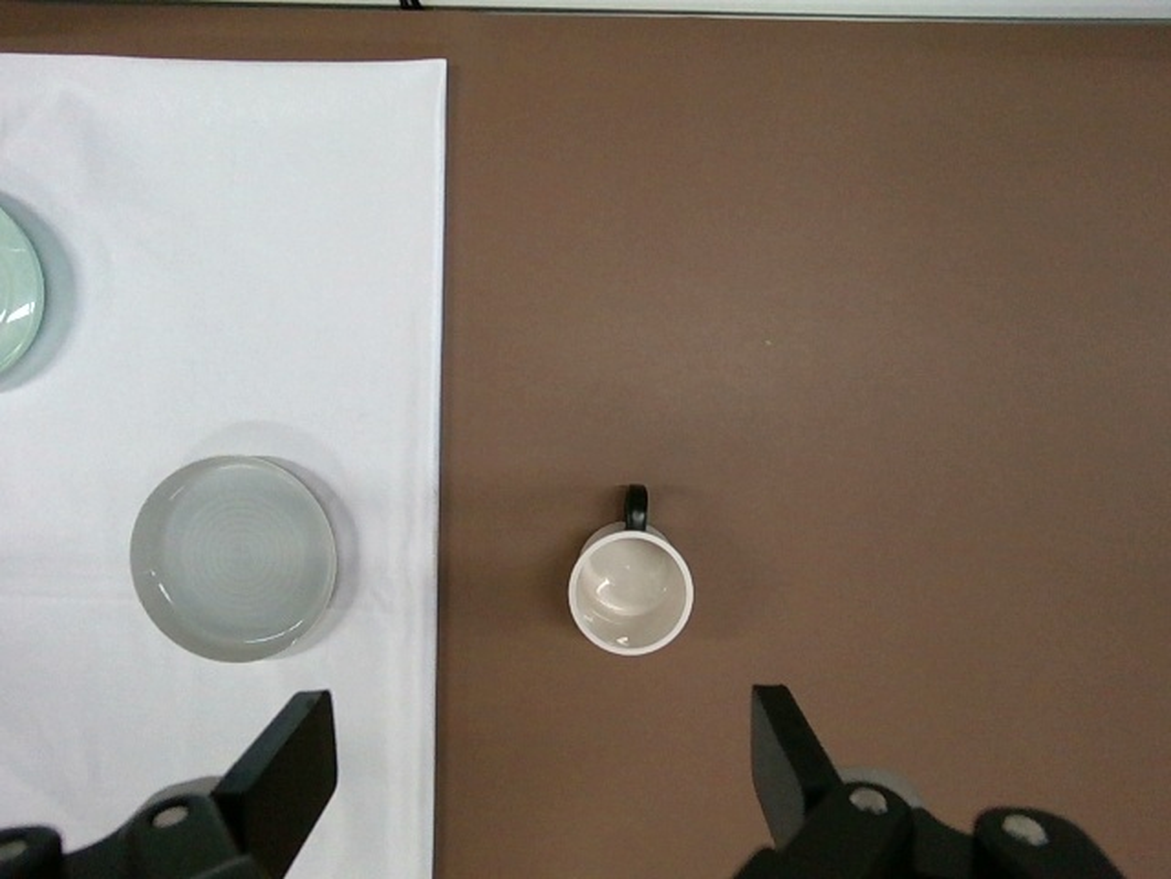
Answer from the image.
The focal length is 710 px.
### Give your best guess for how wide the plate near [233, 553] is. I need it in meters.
0.187 meters

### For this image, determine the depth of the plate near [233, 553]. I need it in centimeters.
62.3 centimeters

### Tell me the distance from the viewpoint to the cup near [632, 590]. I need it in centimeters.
61.2 centimeters

